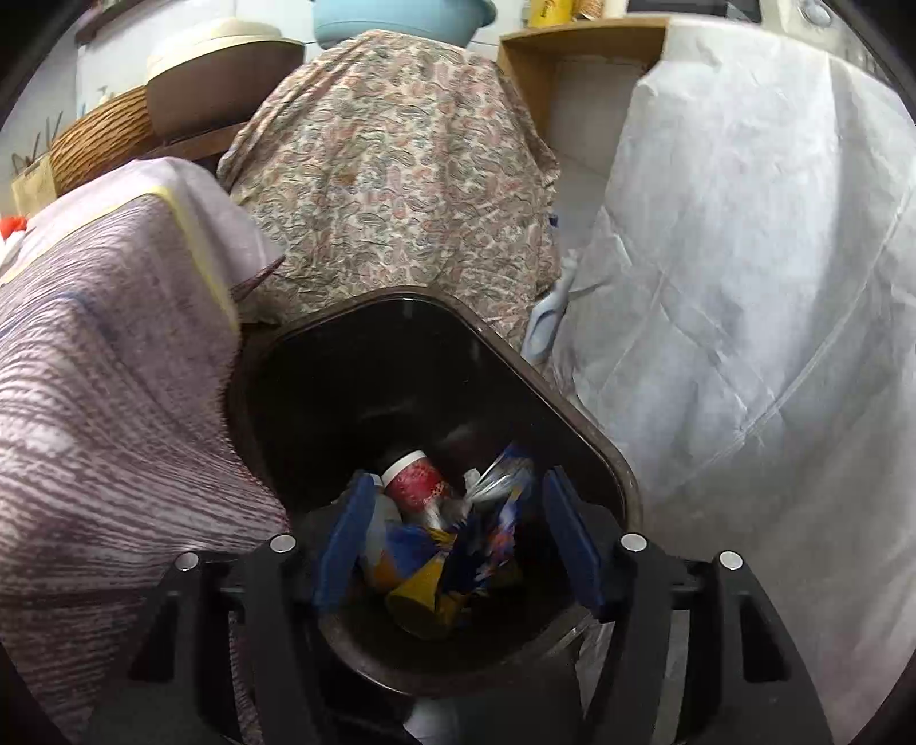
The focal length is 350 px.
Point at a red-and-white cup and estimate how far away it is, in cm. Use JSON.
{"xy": [411, 482], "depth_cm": 43.1}
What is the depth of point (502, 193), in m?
0.512
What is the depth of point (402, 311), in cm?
32.4
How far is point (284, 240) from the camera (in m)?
0.456
